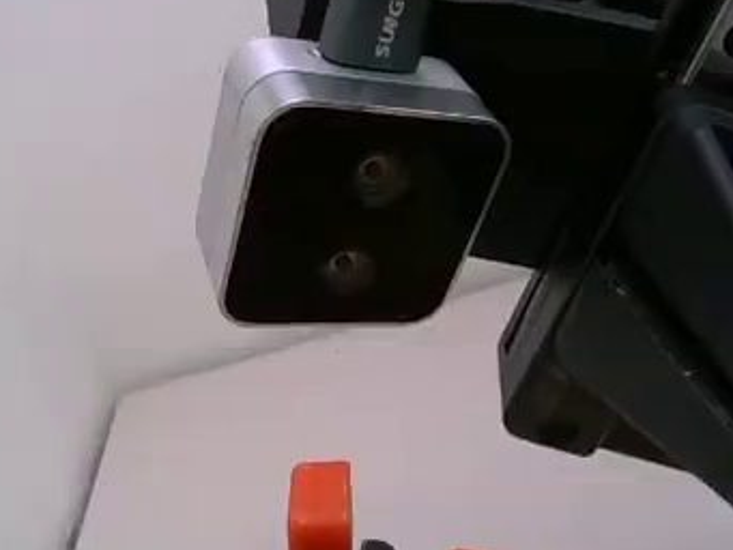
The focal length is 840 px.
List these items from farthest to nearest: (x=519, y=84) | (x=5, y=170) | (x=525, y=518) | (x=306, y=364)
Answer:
(x=306, y=364)
(x=5, y=170)
(x=525, y=518)
(x=519, y=84)

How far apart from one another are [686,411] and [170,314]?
0.890 meters

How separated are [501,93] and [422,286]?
0.119ft

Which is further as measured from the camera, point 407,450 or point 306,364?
point 306,364

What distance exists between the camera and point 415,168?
0.130 meters

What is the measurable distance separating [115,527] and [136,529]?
2.6 centimetres

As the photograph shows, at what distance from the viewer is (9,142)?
0.845 meters

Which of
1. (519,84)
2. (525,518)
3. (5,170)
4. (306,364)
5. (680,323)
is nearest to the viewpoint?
(680,323)

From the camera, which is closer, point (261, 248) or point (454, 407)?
point (261, 248)

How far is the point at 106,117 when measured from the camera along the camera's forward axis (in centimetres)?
85.2

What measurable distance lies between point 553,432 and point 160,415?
0.819 metres

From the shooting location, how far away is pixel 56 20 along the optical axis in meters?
0.806

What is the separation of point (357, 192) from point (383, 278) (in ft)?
0.061

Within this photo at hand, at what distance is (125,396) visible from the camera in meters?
0.988

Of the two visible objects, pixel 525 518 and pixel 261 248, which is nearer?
pixel 261 248

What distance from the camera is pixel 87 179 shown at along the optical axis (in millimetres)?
877

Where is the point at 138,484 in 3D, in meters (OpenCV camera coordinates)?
(-0.224, 0.206, 0.816)

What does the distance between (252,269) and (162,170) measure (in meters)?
0.789

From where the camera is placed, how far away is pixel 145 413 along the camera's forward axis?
3.080 feet

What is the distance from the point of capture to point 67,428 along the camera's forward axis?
84.5cm

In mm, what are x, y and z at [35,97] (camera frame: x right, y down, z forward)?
(-332, -178, 832)

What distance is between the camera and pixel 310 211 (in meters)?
0.129

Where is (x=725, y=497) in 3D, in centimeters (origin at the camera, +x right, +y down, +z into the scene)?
(4.5, 2.8, 10.6)
